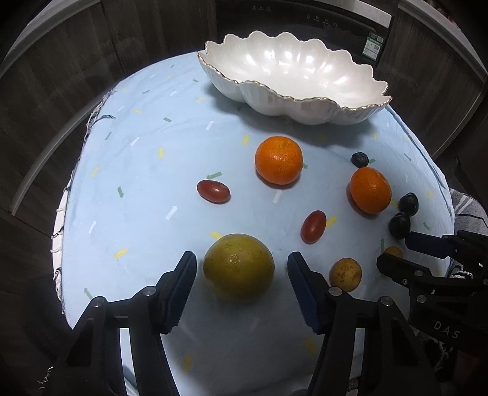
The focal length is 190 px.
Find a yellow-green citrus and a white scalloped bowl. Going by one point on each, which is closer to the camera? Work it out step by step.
Yellow-green citrus: pixel (238, 267), depth ≈ 10.0 cm
White scalloped bowl: pixel (293, 82), depth ≈ 25.0 cm
Compare the depths: 10.0 < 25.0
Closer to the camera: yellow-green citrus
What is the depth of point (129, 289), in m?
0.128
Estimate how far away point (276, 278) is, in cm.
13.6
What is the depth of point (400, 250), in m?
0.125
